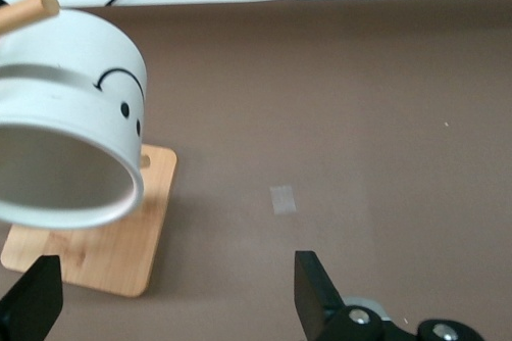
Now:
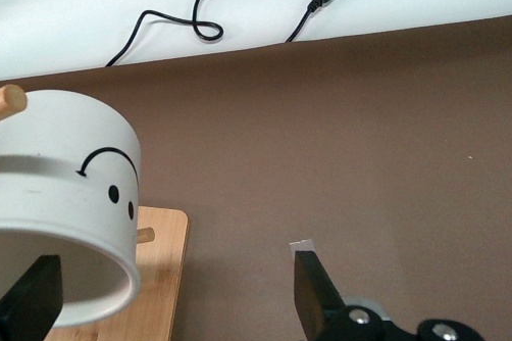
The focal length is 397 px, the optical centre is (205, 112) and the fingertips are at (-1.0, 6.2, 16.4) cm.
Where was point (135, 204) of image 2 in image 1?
[141, 124]
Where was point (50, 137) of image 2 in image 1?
[69, 52]
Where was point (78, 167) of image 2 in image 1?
[94, 81]
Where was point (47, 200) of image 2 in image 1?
[67, 106]
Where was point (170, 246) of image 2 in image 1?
[158, 181]
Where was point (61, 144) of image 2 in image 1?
[79, 59]
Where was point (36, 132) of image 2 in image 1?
[56, 45]
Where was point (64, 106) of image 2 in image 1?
[82, 26]
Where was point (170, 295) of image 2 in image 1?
[155, 226]
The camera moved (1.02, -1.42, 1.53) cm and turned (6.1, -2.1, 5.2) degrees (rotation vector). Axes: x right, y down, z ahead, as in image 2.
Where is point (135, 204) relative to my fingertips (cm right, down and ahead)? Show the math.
Match in image 1: (141, 124)
Lens distortion: small
Without the rotation = (141, 124) rotated by (-6.1, 2.1, -5.2) degrees = (159, 172)
Parallax in y = 172 − 204 = -32 px
Pixels from centre = 172 − 112 = 60 px
Depth = (focal length × move down − pixels from centre × move ahead) ÷ parallax = (397 × (-1.42) − 60 × 1.53) ÷ (-32) = (-563.74 − 91.8) ÷ (-32) = -655.54 ÷ (-32) = 20.5 cm
Right of the camera = (x − centre x) × depth ÷ focal length = (135 − 205) × 20.5 ÷ 397 = -3.6 cm
Down from the camera = (y − centre y) × depth ÷ focal length = (204 − 112) × 20.5 ÷ 397 = 4.8 cm
From the fingertips = (right, down, depth) − fingertips = (-3.6, 4.8, 20.5) − (-1.0, 6.2, 16.4) = (-2.6, -1.4, 4.1) cm
Between the fingers? no
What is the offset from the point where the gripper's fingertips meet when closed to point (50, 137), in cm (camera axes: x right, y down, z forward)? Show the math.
Match in image 1: (69, 52)
Lens distortion: small
Without the rotation = (69, 52) rotated by (-6.1, 2.1, -5.2) degrees = (83, 107)
Parallax in x = 83 − 50 = 33 px
Pixels from centre = 83 − 205 = -122 px
Depth = (focal length × move right − pixels from centre × move ahead) ÷ parallax = (397 × 1.02 − (-122) × 1.53) ÷ 33 = (404.94 − (-186.66)) ÷ 33 = 591.6 ÷ 33 = 17.9 cm
Right of the camera = (x − centre x) × depth ÷ focal length = (50 − 205) × 17.9 ÷ 397 = -7.0 cm
Down from the camera = (y − centre y) × depth ÷ focal length = (137 − 112) × 17.9 ÷ 397 = 1.1 cm
From the fingertips = (right, down, depth) − fingertips = (-7.0, 1.1, 17.9) − (-1.0, 6.2, 16.4) = (-6.0, -5.1, 1.5) cm
Between the fingers? no
